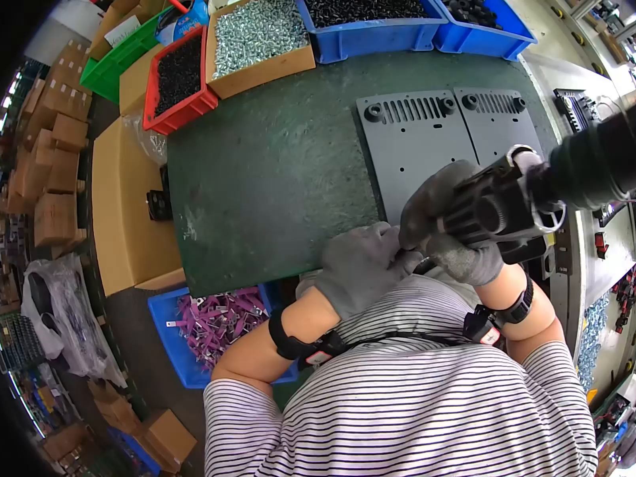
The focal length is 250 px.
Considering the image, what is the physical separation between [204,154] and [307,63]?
0.211 m

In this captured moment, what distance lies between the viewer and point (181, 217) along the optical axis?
347 millimetres

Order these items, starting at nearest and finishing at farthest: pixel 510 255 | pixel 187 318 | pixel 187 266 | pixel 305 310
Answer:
pixel 510 255
pixel 305 310
pixel 187 266
pixel 187 318

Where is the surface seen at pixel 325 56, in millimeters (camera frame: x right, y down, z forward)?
(3, -279, 299)

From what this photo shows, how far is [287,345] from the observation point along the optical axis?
0.278 m

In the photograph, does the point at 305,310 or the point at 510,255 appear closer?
the point at 510,255

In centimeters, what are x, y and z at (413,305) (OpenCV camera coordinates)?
(13.8, 9.9, 33.0)

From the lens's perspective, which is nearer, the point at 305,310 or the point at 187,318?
the point at 305,310

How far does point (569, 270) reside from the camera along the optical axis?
0.988 ft

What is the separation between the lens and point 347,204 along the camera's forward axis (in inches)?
12.27

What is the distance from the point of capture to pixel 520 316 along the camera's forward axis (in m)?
0.199

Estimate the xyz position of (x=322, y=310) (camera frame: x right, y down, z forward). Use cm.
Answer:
(0.4, 8.0, 26.7)

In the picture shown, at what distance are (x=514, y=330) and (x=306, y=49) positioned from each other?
467 mm

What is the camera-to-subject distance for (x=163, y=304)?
2.052ft

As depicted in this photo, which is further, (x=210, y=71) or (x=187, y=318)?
(x=187, y=318)

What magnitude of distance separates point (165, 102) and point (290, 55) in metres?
0.242

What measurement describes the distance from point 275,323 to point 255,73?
353mm

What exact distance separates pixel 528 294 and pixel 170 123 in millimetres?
572

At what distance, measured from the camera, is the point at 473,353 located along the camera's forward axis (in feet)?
0.669

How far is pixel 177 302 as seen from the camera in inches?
27.84

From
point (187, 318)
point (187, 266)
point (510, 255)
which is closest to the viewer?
point (510, 255)

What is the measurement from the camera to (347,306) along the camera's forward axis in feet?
0.837

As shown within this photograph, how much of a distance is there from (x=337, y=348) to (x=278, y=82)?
404mm
